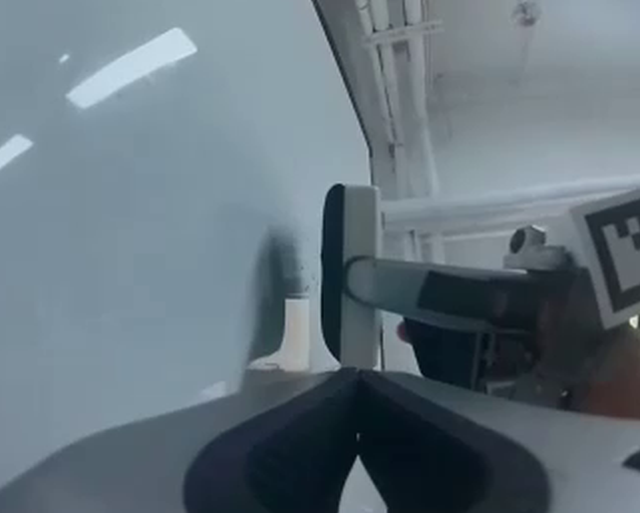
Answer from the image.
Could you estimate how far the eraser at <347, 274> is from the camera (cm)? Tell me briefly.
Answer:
That's 17 cm.
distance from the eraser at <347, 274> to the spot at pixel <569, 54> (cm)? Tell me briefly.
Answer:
Looks like 326 cm.
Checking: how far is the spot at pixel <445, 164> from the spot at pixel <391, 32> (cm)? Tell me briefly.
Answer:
roughly 120 cm
